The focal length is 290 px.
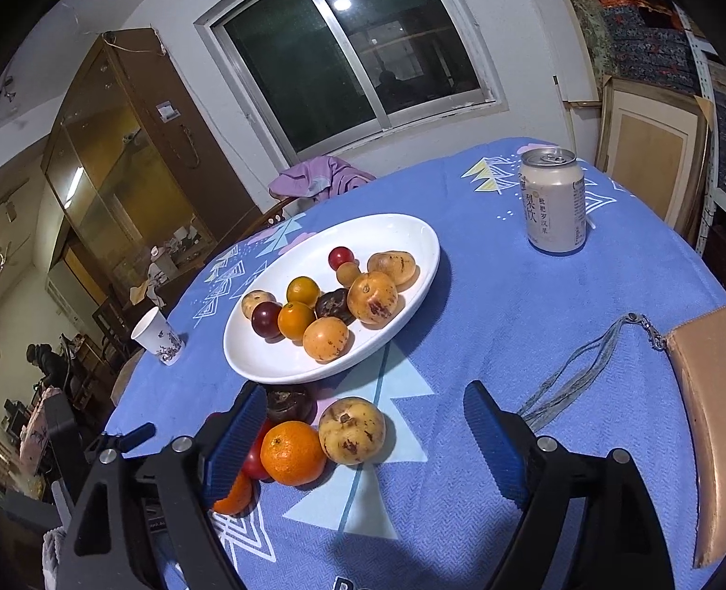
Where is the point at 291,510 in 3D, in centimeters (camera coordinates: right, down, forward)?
(-5.2, 15.3, 16.1)

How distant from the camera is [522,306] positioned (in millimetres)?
210

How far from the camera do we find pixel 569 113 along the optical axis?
88.2cm

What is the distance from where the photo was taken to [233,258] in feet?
2.101

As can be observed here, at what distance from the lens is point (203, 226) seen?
1.156 m

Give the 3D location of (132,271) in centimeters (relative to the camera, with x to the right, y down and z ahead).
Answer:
(-159.6, -18.6, 154.1)

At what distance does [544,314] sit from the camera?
194mm

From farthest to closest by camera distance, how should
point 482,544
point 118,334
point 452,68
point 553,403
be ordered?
1. point 118,334
2. point 452,68
3. point 553,403
4. point 482,544

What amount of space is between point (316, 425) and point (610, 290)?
264mm

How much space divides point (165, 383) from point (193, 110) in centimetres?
143.0

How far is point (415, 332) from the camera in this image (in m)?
0.241

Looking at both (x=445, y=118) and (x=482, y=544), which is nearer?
(x=482, y=544)

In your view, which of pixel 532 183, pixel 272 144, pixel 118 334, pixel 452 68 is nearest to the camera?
pixel 532 183

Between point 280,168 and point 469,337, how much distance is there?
1.467 meters

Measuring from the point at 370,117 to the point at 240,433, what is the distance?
1.504 m

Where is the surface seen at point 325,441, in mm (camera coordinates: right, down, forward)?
(-23, 89, 161)

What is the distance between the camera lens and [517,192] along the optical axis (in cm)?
33.3

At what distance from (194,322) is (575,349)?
0.571 m

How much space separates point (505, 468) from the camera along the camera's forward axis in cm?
6.8

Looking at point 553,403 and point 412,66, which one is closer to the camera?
point 553,403

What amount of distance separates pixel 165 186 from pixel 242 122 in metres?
0.500

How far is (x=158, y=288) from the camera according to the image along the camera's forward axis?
1.242 m
